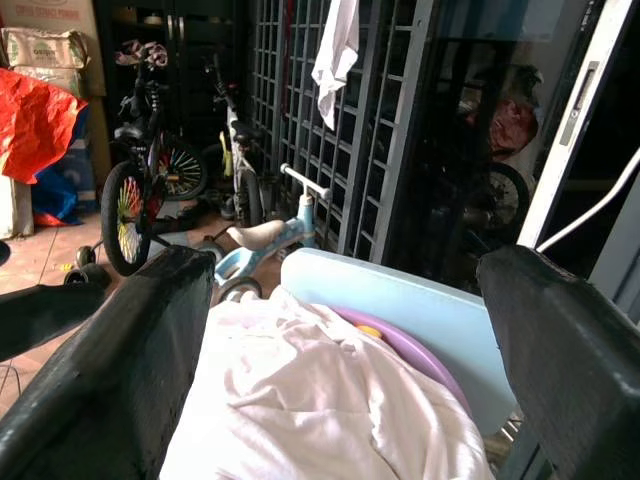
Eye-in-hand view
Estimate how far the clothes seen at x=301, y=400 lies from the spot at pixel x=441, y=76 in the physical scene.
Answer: Best guess: 1033 mm.
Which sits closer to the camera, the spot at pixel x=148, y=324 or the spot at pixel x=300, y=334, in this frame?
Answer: The spot at pixel x=148, y=324 is the nearer one.
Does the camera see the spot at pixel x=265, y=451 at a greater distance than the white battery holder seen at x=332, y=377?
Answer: I don't see a white battery holder.
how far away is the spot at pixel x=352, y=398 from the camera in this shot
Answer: Its depth is about 358 mm.
